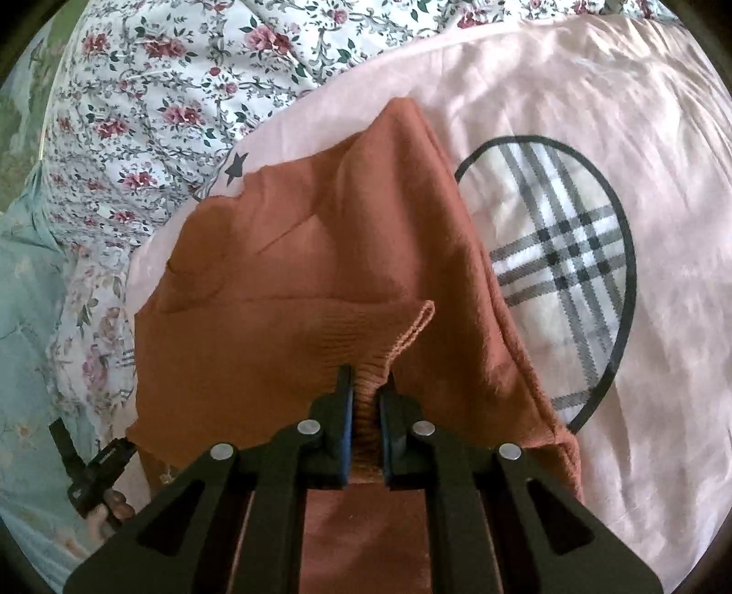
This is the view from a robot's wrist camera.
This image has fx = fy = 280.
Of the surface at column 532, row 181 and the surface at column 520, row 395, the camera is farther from the surface at column 532, row 181.
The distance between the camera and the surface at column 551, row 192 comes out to 11.5 cm.
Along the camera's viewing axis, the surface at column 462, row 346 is 11.9 cm out.
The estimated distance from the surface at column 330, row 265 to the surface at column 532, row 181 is 13.1 cm.
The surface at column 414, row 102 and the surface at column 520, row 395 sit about 17.8 cm from each other.
